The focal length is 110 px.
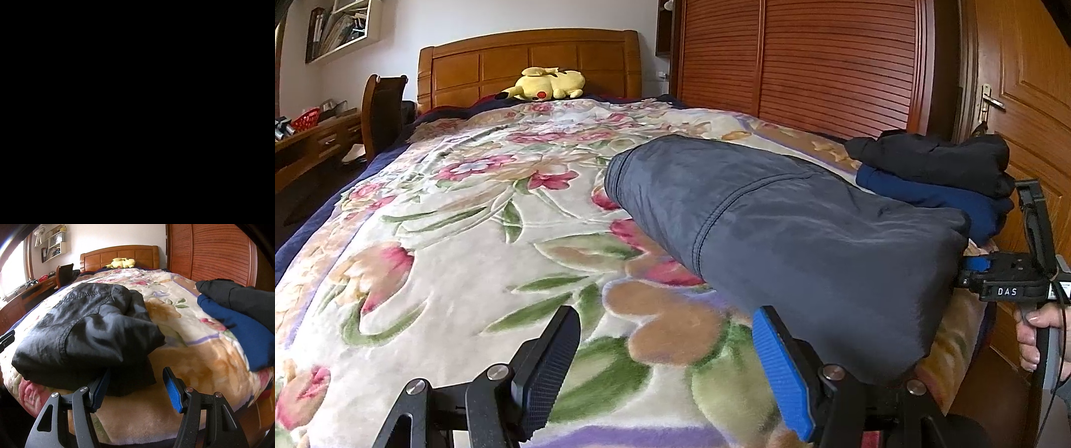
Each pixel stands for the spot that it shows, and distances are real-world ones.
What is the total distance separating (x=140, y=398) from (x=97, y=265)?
6.634 ft

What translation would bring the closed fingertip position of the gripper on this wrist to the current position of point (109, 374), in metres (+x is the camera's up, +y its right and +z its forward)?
(0.002, -0.030, -0.025)

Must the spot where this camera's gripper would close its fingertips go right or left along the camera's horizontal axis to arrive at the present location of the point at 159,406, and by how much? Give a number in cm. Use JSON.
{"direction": "right", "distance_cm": 2.9}

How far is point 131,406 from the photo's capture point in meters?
0.121

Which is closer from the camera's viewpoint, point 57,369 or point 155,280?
point 57,369

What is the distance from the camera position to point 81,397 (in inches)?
2.41

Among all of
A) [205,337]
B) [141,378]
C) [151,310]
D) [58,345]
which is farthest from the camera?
[151,310]

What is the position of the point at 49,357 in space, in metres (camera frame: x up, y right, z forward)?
(-0.018, -0.096, 0.088)

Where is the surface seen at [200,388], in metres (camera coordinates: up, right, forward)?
(-0.069, 0.093, 0.124)

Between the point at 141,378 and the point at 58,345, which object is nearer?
the point at 58,345

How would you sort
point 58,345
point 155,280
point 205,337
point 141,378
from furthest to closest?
1. point 155,280
2. point 205,337
3. point 141,378
4. point 58,345

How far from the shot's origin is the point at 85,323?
0.106 metres

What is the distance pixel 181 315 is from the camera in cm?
31.7

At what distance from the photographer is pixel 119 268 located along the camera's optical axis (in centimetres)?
133.0

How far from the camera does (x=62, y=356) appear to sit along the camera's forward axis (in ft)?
0.282

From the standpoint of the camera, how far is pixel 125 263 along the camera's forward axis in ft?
4.271

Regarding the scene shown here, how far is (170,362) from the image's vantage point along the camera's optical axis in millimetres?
172

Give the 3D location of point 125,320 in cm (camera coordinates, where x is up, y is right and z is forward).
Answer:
(2.0, -1.1, 10.1)

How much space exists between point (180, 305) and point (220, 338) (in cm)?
23.5

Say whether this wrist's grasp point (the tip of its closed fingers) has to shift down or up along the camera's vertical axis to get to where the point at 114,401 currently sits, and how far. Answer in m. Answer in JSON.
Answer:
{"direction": "down", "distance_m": 0.045}

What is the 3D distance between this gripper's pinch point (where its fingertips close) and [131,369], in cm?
0.9

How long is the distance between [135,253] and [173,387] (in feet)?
6.577

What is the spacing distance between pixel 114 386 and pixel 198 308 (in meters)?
0.408

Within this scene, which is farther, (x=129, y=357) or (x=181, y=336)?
(x=181, y=336)

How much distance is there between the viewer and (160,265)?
156.0 cm

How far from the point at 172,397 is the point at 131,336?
6.7 centimetres

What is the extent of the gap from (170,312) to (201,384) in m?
0.267
